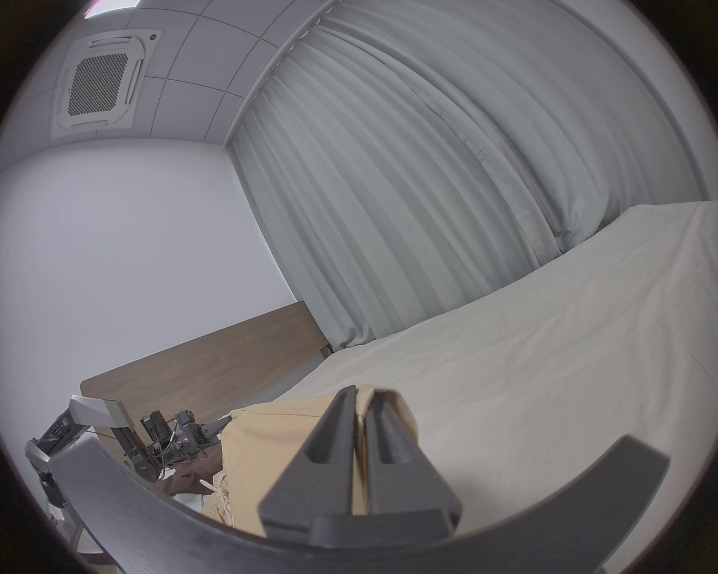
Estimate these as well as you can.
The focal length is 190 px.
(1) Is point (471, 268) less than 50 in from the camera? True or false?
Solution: True.
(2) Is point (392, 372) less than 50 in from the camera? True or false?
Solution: True.
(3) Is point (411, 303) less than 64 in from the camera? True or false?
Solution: True.
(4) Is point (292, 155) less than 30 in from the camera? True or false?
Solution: False.
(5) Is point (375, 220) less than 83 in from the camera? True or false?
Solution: True.
